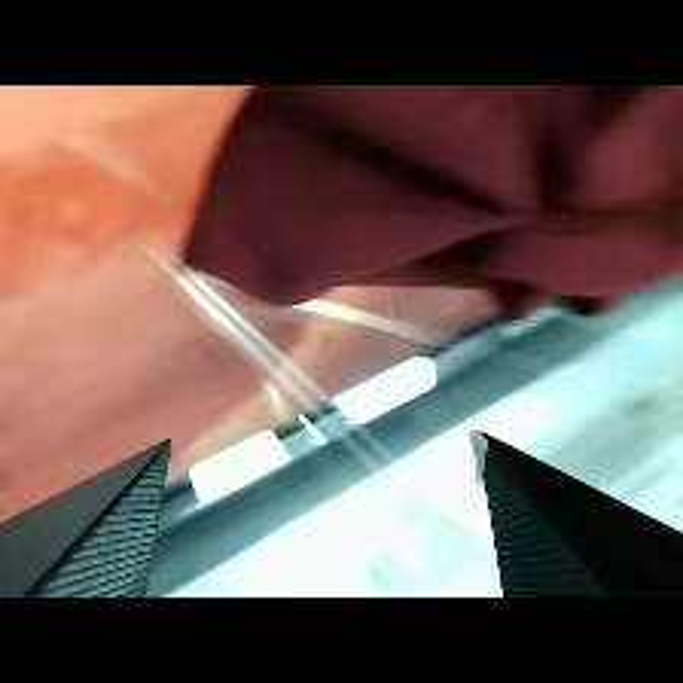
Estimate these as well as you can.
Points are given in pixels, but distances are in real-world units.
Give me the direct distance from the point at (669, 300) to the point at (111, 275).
0.276 m

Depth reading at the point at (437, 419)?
0.328 m

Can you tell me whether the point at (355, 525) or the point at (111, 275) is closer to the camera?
the point at (111, 275)

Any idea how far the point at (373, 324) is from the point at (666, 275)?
0.165 m

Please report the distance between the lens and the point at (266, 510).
0.298 m

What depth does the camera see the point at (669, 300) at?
0.366 m

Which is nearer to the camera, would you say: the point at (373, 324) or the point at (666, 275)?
the point at (373, 324)

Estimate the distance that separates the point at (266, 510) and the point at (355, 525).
0.045 m

